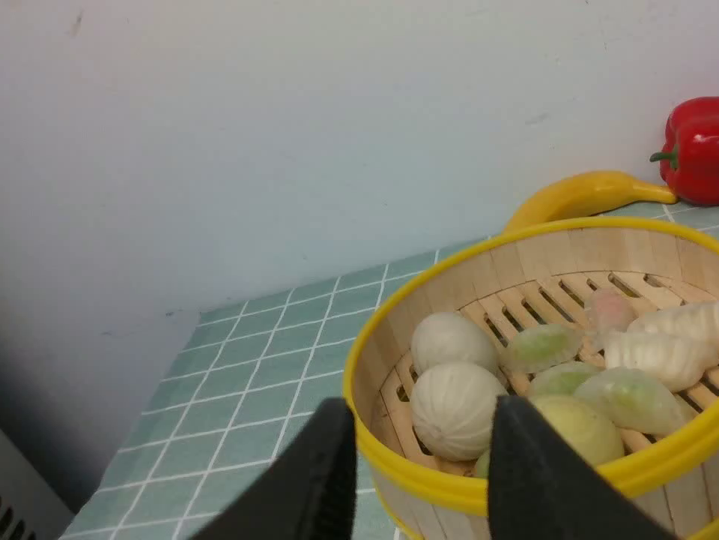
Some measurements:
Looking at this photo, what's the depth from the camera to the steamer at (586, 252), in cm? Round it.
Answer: 42cm
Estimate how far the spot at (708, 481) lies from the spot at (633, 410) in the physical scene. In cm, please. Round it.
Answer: 5cm
